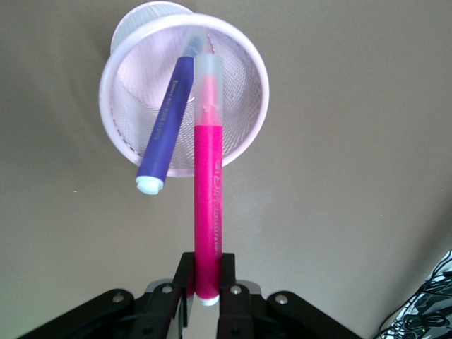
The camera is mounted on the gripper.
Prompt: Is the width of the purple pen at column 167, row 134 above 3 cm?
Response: No.

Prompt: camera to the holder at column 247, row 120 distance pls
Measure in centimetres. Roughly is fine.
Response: About 18 cm.

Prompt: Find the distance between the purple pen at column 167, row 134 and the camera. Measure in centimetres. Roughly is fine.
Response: About 15 cm.

